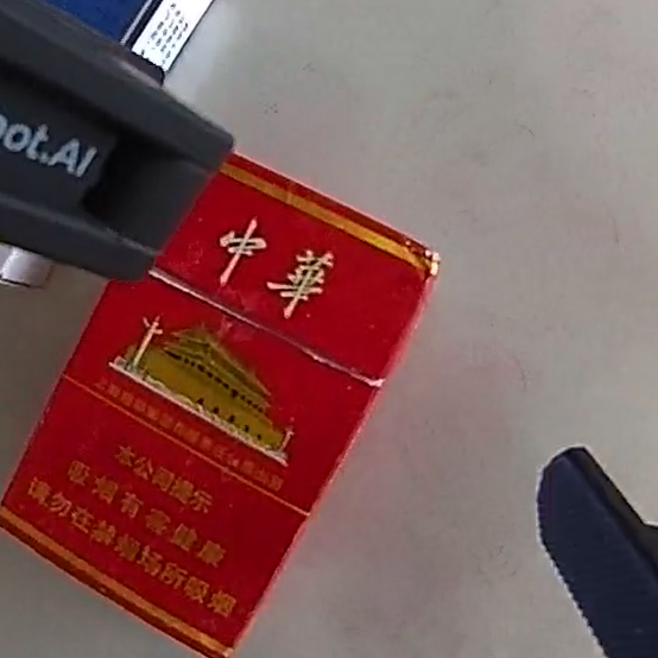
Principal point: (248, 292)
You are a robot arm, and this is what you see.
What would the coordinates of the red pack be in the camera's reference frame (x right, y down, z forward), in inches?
(-0.3, 1.0, 5.2)
